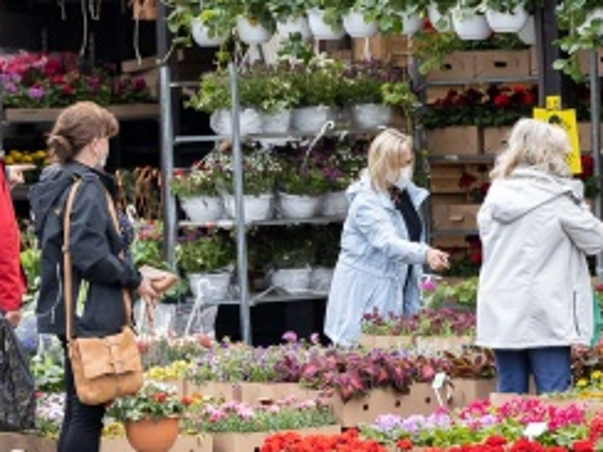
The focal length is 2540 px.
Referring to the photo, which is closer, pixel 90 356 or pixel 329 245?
pixel 90 356

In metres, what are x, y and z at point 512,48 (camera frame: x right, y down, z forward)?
(1.39, -1.17, 16.71)

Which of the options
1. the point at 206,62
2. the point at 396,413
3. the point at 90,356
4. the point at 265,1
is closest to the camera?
the point at 90,356

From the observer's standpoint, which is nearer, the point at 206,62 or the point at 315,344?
the point at 315,344

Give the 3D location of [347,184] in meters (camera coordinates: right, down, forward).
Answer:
(0.29, -0.27, 16.22)

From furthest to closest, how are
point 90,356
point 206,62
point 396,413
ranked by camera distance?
point 206,62, point 396,413, point 90,356

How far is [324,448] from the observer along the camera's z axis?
10.5m

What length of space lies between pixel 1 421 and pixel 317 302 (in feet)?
21.4

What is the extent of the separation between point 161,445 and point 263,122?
4.92m

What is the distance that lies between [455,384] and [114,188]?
2627 millimetres

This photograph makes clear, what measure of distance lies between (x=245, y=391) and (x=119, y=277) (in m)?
2.76

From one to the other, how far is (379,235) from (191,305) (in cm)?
273

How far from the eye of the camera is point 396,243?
45.8 feet

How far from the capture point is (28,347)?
13045 mm

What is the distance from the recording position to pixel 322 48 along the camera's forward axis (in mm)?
18636

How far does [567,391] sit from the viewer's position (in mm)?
11425

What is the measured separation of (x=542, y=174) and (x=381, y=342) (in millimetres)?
2618

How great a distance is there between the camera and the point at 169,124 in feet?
53.9

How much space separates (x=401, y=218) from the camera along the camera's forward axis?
46.9ft

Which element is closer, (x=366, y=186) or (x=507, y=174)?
(x=507, y=174)

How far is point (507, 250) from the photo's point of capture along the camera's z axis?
1152cm

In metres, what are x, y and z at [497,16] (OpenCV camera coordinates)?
(1.14, -1.22, 14.81)

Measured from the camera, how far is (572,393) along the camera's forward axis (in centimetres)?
1120
